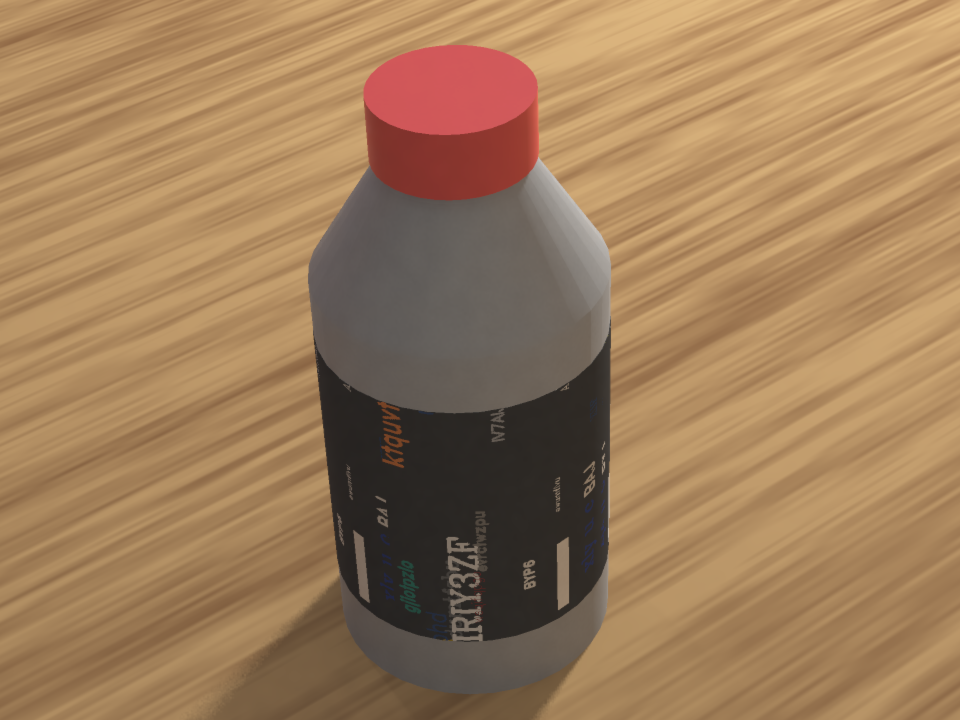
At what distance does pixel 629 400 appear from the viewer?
1.536 ft

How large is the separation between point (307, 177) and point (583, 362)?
0.205m

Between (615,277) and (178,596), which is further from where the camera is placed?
(615,277)

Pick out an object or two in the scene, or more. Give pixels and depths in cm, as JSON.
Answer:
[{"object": "bottle", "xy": [464, 383], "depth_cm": 34.9}]

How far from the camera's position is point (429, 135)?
0.333 meters

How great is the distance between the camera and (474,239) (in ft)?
1.126

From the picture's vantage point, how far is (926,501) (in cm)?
43.8

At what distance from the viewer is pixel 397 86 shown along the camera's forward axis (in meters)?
0.345

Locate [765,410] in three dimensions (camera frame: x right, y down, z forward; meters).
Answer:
(0.066, 0.012, 0.464)

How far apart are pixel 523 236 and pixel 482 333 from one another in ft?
0.060

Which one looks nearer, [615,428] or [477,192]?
[477,192]

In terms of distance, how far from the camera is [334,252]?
358 mm

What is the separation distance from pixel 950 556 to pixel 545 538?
9.9 centimetres

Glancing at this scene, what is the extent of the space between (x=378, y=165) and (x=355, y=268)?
1.9 cm

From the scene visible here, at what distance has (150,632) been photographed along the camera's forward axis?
1.360ft

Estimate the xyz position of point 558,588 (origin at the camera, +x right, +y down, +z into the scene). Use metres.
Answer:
(0.015, 0.044, 0.388)

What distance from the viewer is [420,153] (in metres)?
0.336

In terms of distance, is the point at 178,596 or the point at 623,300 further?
the point at 623,300
